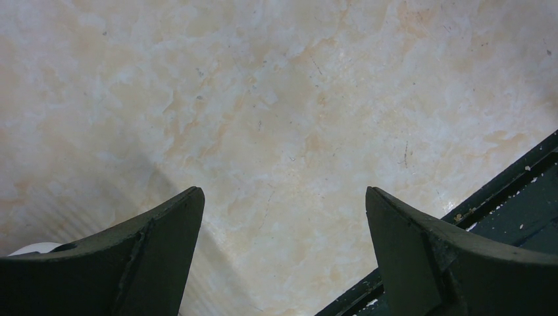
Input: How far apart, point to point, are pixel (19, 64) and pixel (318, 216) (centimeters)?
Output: 34.8 centimeters
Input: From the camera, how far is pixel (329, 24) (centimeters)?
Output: 29.5 centimeters
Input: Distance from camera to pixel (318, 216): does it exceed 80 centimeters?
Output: No
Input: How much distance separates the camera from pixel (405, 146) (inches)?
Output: 12.9 inches
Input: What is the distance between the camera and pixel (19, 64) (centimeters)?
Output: 27.9 centimeters
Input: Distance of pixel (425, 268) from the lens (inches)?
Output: 3.4 inches
